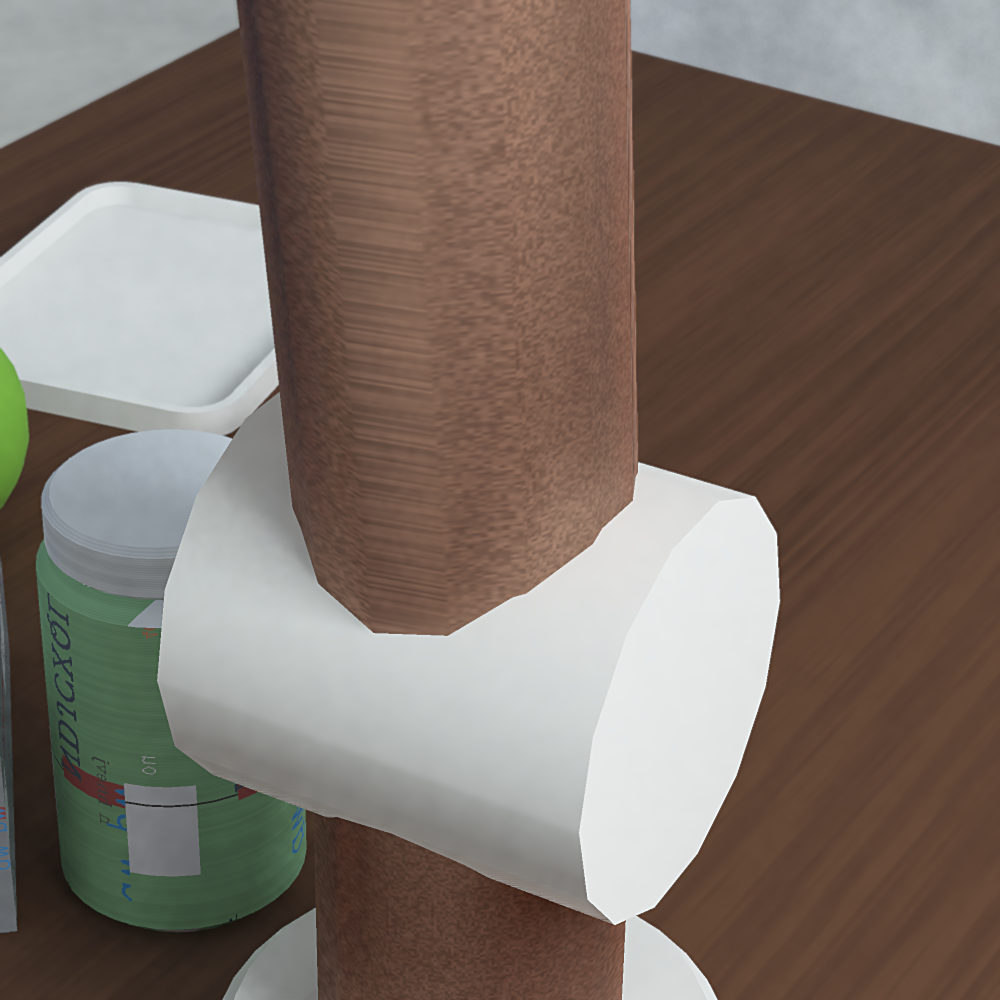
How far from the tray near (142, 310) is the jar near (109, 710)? 13.9 in.
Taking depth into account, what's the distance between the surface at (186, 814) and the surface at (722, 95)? 23.0 in.
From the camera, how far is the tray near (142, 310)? 40.1 in.
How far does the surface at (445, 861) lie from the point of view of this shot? 22.9 in.
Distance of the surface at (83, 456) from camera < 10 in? No.
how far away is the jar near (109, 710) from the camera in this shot 27.1 in.
